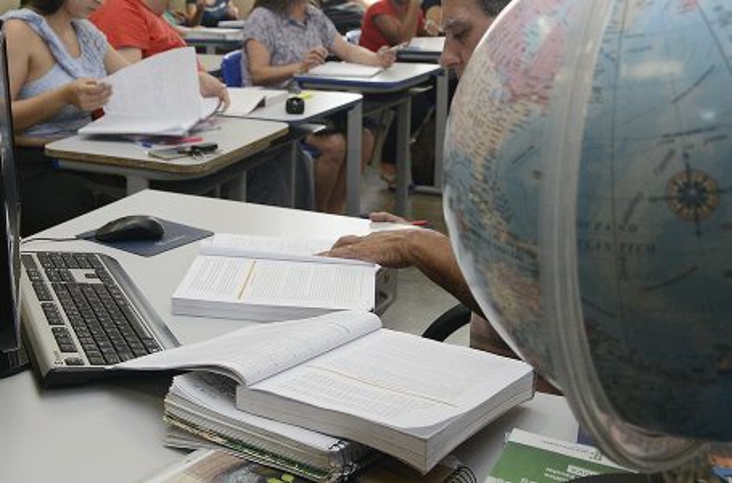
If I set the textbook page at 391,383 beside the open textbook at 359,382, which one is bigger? open textbook
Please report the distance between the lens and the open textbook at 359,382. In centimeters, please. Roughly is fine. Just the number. 141
